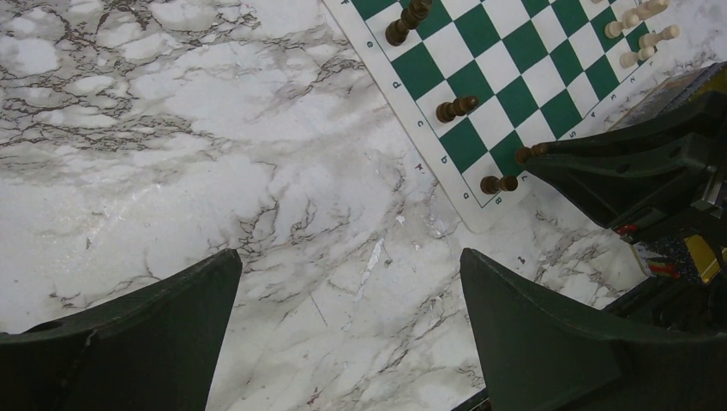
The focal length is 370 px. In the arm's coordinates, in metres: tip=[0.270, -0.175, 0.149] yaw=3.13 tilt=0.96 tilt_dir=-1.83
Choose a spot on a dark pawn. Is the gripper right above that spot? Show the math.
Dark pawn: at (453, 109)
Spot straight below the gripper: (294, 243)
Gap right in the image ≈ 0.121 m
Gap up in the image ≈ 0.106 m
Image right, in the arm's axes = (cos(yaw), sin(yaw)) = (cos(3.13), sin(3.13)) = (-1.000, 0.012)
Image up, in the arm's axes = (-sin(yaw), cos(yaw)) = (-0.012, -1.000)
Move = gap right · image right + gap up · image up = 0.121 · (-1.000, 0.012) + 0.106 · (-0.012, -1.000) = (-0.122, -0.105) m
Target = tip + move = (0.270, -0.175) + (-0.122, -0.105) = (0.148, -0.280) m
Length of the move = √((-0.122)² + (-0.105)²) = 0.161 m
Lined up (within 0.02 m)? 0.161 ≥ 0.02, so no
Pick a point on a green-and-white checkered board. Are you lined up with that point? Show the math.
Green-and-white checkered board: at (521, 53)
Spot straight below the gripper: (294, 243)
Gap right in the image ≈ 0.208 m
Gap up in the image ≈ 0.174 m
Image right, in the arm's axes = (cos(yaw), sin(yaw)) = (cos(3.13), sin(3.13)) = (-1.000, 0.012)
Image up, in the arm's axes = (-sin(yaw), cos(yaw)) = (-0.012, -1.000)
Move = gap right · image right + gap up · image up = 0.208 · (-1.000, 0.012) + 0.174 · (-0.012, -1.000) = (-0.210, -0.172) m
Target = tip + move = (0.270, -0.175) + (-0.210, -0.172) = (0.060, -0.347) m
Length of the move = √((-0.210)² + (-0.172)²) = 0.271 m
Lined up (within 0.02 m)? 0.271 ≥ 0.02, so no
